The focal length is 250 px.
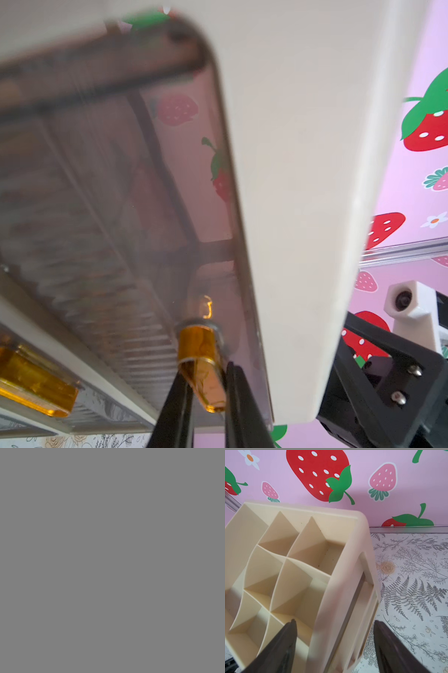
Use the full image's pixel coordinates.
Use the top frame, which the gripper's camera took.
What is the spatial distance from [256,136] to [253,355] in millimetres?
85

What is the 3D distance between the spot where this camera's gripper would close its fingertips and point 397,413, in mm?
117

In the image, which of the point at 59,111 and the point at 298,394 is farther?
the point at 298,394

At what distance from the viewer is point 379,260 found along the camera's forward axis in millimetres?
735

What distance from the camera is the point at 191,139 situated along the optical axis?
49mm

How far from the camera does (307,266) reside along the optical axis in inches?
2.42

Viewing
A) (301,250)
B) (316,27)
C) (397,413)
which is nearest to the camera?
(316,27)

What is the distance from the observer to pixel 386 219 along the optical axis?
2.156 ft

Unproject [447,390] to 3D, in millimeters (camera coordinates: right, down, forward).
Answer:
(126, 87, 143)

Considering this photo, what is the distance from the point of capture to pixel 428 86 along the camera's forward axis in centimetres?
41.8

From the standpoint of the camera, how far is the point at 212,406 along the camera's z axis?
0.232 feet

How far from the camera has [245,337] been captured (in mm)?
95

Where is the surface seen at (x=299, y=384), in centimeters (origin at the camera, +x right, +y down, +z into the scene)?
(3.3, 6.6, 11.0)

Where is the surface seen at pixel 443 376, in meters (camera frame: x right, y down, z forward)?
(0.124, 0.081, 0.144)

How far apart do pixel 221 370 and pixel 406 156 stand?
1.938 ft

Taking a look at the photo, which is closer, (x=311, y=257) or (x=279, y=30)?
(x=279, y=30)

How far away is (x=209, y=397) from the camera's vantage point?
2.92 inches

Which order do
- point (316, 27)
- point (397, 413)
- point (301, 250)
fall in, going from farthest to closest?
point (397, 413) → point (301, 250) → point (316, 27)

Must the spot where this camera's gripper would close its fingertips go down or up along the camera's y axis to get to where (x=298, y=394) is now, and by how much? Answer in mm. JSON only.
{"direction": "down", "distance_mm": 21}

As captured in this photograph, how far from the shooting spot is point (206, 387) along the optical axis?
80 millimetres

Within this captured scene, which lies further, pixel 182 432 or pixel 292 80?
pixel 182 432

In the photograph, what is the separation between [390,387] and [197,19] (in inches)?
7.60

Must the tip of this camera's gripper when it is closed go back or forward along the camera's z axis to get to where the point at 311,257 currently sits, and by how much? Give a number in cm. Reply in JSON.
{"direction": "back", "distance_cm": 3.4}

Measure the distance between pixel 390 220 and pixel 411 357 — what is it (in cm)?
60.6

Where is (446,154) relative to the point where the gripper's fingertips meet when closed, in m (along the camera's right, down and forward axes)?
(0.451, -0.183, 0.435)

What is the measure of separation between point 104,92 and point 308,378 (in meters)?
0.118

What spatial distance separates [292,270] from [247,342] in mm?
47
